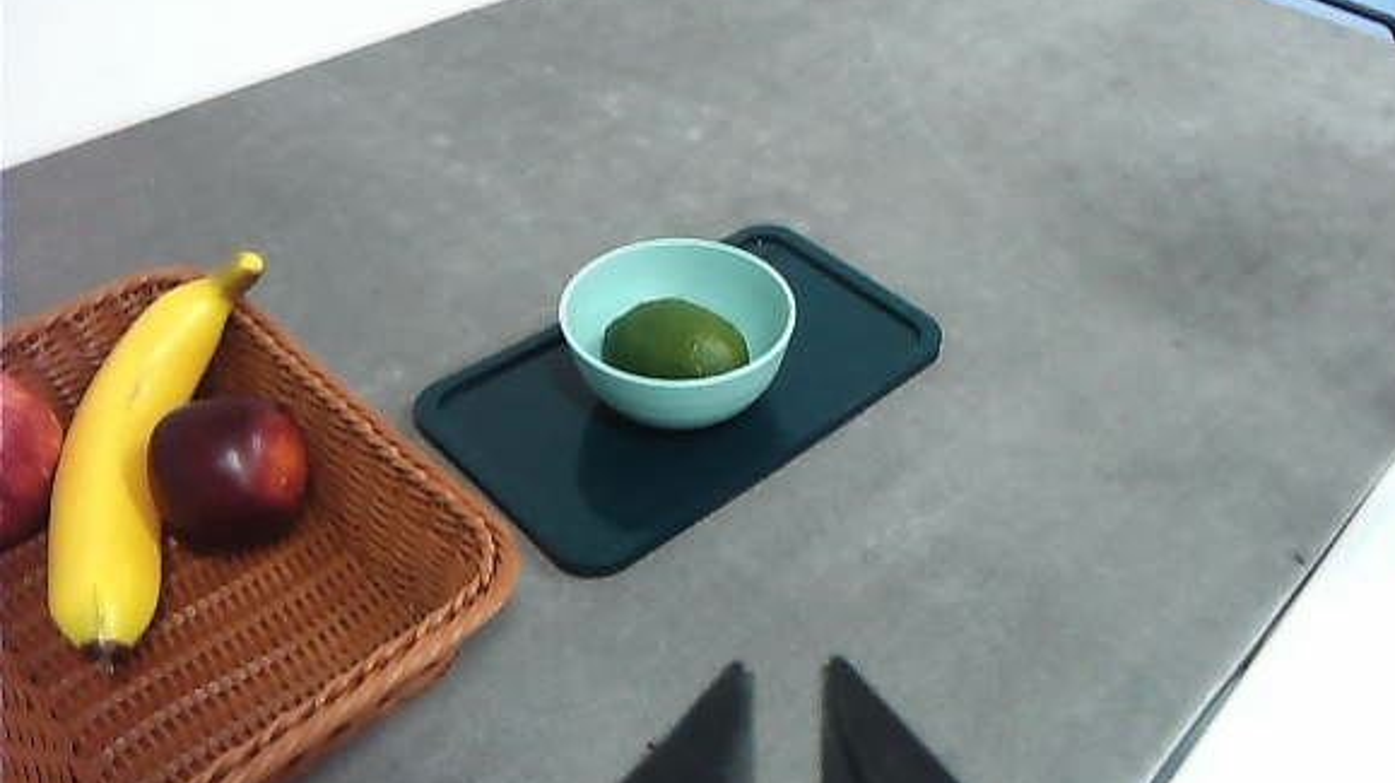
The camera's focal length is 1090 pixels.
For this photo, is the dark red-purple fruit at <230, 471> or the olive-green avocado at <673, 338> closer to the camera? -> I'd say the dark red-purple fruit.
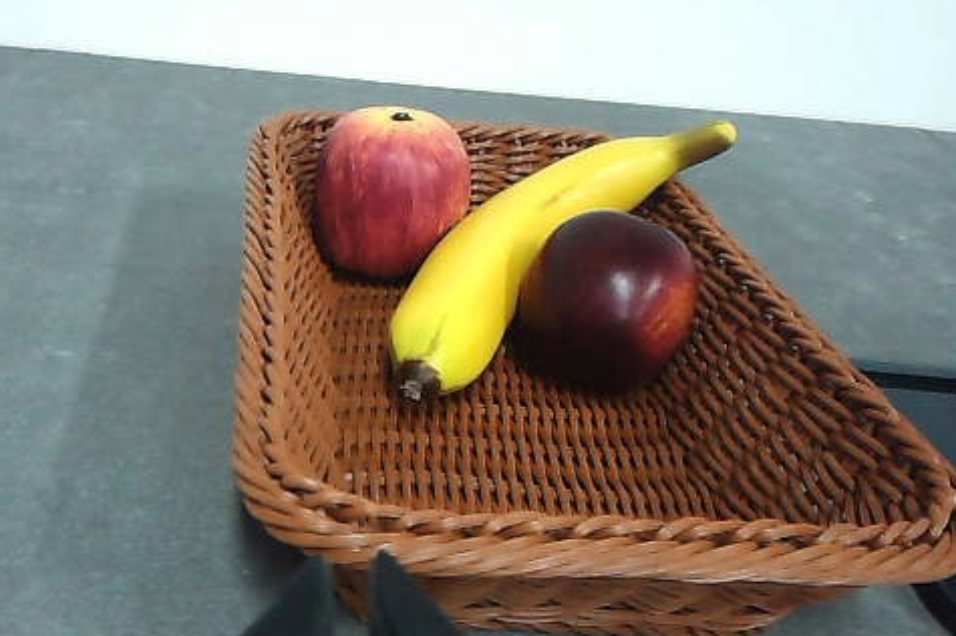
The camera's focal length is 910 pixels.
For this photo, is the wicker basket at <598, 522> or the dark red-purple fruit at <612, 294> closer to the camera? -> I'd say the wicker basket.
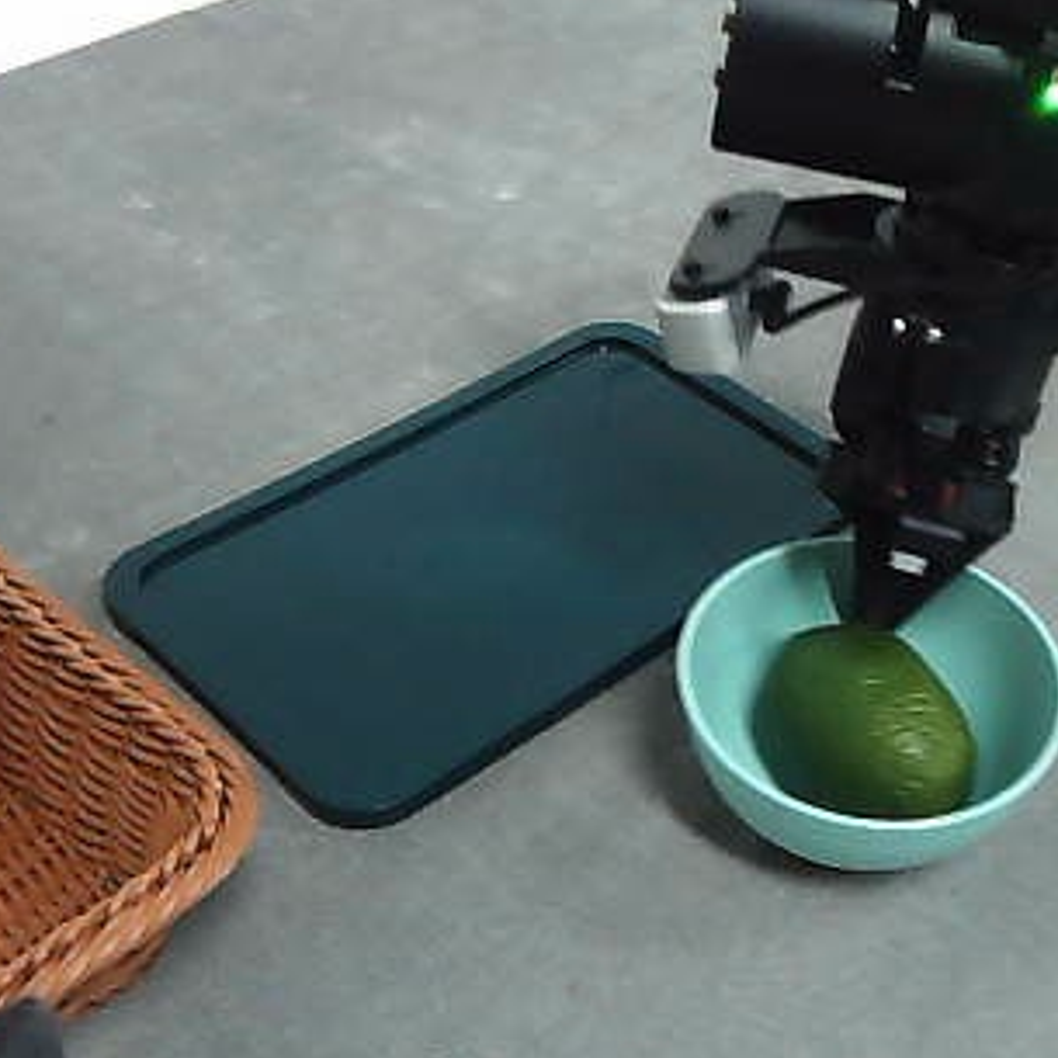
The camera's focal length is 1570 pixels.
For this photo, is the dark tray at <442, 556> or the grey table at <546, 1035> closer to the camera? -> I'd say the grey table.
